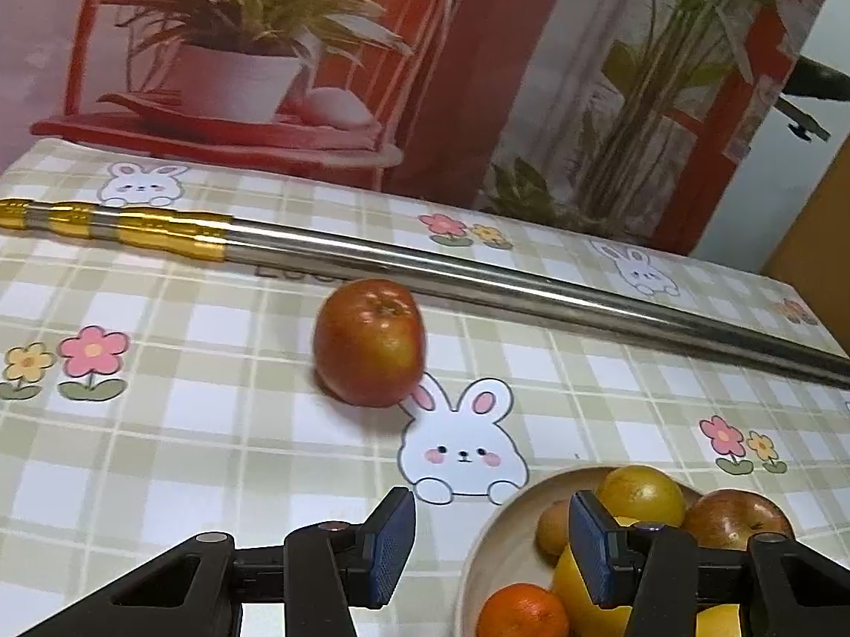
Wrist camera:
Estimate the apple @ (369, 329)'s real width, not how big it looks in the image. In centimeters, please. 5.6 centimeters
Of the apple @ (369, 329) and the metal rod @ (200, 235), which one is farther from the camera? the metal rod
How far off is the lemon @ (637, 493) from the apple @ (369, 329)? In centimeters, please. 14.8 centimeters
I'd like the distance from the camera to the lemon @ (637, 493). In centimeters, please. 24.8 centimeters
